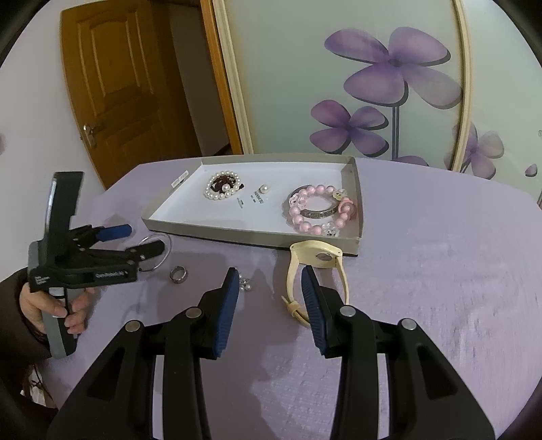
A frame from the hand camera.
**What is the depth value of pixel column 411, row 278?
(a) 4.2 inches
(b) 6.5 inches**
b

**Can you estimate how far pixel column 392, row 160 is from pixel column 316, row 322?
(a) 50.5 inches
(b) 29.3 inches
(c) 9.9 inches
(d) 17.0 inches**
b

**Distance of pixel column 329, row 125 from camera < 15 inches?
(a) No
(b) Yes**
a

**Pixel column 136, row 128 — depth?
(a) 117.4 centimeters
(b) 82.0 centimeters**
a

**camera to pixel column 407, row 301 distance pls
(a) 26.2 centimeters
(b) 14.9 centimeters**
b

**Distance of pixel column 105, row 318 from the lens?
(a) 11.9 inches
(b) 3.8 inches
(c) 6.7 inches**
c

